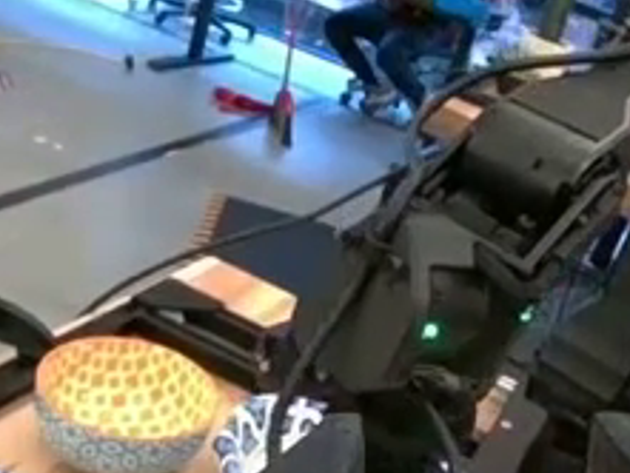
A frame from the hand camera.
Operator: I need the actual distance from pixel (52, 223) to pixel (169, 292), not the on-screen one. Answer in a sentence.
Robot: The Euclidean distance from pixel (52, 223) to pixel (169, 292) measures 2.151 m.
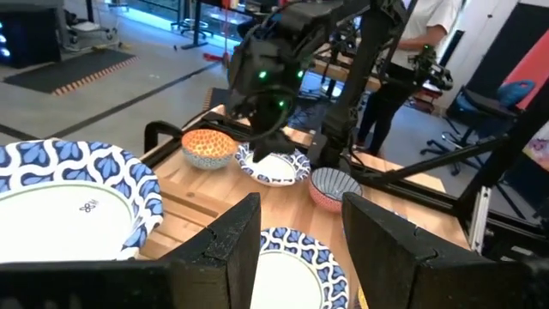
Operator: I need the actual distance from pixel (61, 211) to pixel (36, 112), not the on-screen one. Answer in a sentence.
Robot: The Euclidean distance from pixel (61, 211) to pixel (36, 112) measures 2.463 m.
